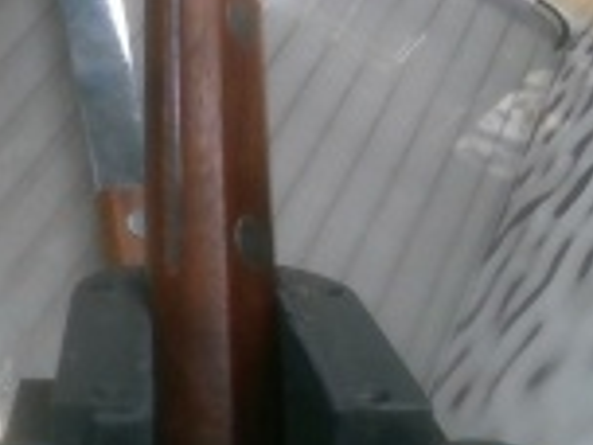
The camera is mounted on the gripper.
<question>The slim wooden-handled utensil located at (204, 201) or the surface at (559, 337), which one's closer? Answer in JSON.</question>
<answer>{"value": "slim wooden-handled utensil located at (204, 201)"}</answer>
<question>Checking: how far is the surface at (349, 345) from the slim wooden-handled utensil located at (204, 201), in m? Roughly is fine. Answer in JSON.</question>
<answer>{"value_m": 0.02}</answer>
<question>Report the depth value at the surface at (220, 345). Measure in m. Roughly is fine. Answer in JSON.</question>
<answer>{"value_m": 0.08}</answer>
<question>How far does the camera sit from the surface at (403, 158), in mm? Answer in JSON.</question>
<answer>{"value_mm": 228}</answer>
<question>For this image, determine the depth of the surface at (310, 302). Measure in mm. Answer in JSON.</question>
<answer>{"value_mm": 82}</answer>
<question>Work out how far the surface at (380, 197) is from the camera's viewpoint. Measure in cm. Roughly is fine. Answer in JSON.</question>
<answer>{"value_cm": 22}</answer>
